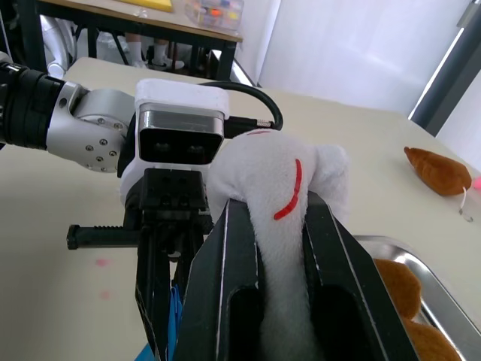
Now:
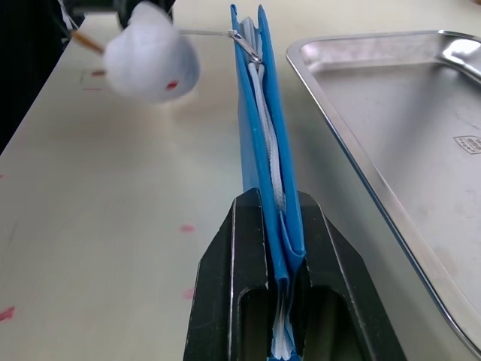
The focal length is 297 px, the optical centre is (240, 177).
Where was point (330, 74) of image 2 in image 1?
hidden
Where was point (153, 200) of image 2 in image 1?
out of view
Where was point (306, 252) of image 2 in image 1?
on the gripper
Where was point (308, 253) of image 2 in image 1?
on the gripper
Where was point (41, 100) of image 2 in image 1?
out of view
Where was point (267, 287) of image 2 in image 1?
on the gripper
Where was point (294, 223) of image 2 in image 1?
on the gripper
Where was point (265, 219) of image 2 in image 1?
on the gripper
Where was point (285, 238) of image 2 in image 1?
on the gripper
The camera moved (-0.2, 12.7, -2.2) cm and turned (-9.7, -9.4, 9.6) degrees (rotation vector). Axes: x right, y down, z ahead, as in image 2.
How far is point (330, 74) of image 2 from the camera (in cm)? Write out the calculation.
Match in image 1: hidden, so can't triangulate
Estimated depth ≈ 27.4 cm
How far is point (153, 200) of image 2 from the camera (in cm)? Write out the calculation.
Match in image 1: out of view, so can't triangulate
Estimated depth ≈ 18.0 cm
